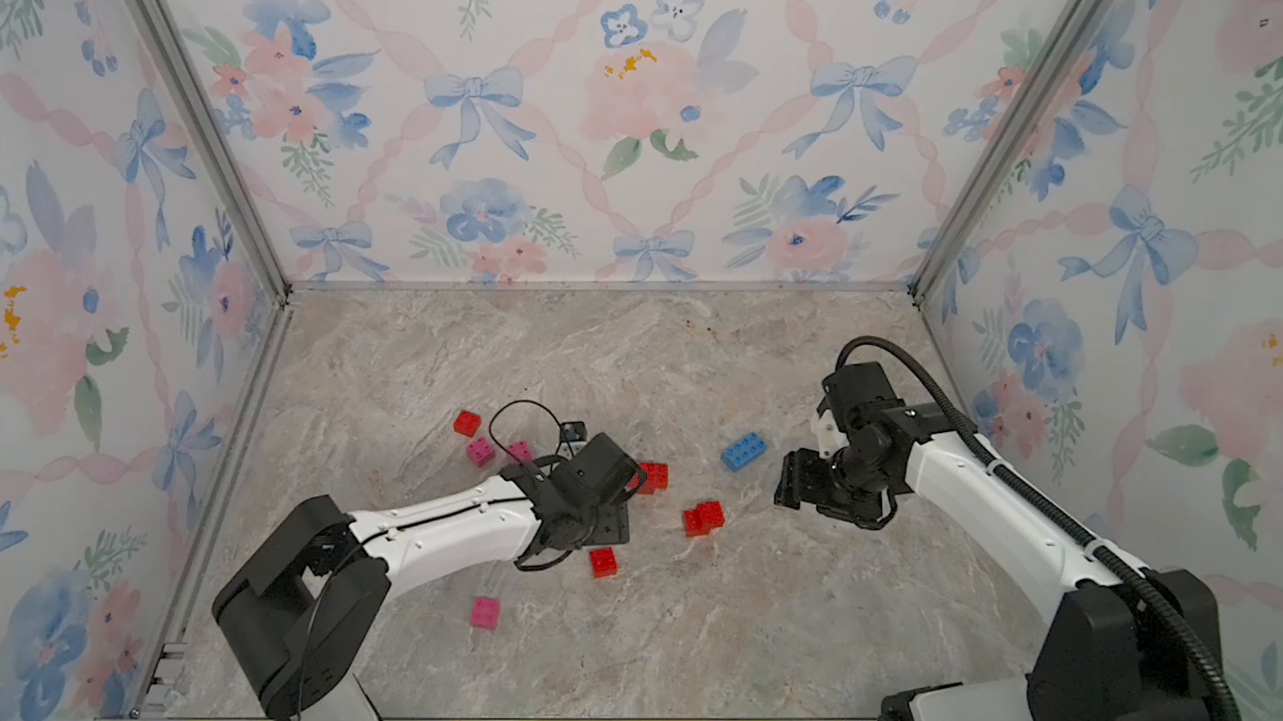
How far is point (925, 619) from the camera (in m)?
0.864
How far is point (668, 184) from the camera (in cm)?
110.1
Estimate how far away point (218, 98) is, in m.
0.977
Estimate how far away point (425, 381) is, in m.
1.103
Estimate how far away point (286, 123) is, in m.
1.013
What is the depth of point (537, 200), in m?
1.133
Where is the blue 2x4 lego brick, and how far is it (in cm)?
(743, 452), 99.3 cm
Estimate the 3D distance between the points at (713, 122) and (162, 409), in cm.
89.0
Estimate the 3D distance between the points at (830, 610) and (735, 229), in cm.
63.1
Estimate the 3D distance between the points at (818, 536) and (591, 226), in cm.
61.1
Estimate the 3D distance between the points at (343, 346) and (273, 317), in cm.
20.4
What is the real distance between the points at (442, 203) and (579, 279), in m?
0.289
